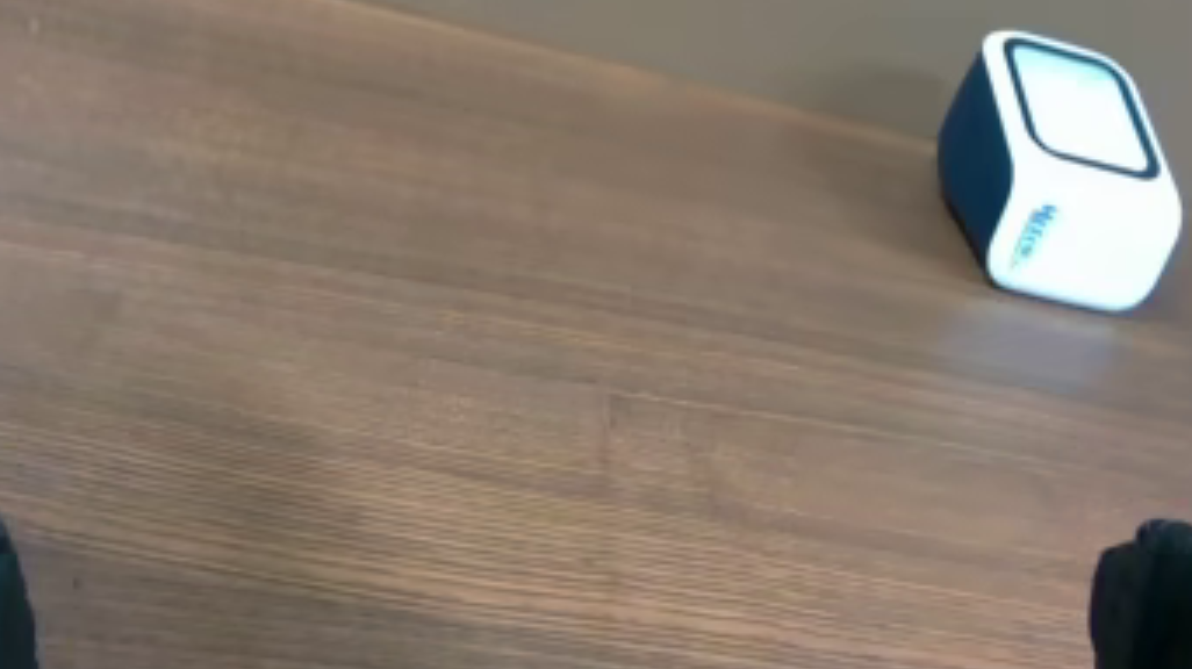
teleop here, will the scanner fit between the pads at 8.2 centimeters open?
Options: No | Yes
No
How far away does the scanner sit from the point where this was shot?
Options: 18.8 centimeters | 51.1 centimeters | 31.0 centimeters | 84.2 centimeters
51.1 centimeters
